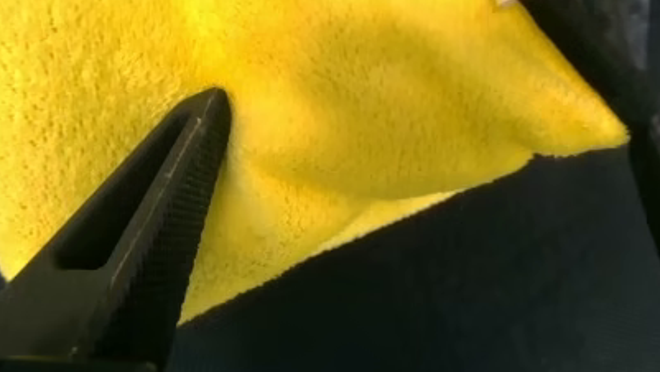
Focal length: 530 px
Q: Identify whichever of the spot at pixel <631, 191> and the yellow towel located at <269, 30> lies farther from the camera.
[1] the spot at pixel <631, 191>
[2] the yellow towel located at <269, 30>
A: [1]
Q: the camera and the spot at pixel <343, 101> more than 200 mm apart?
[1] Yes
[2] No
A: [2]
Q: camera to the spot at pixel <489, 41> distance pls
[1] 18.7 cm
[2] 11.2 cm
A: [2]
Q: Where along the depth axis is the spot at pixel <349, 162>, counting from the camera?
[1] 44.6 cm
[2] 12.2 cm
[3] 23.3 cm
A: [2]
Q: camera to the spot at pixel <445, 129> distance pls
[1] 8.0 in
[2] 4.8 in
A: [2]
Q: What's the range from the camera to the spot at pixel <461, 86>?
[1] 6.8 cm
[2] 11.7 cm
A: [2]
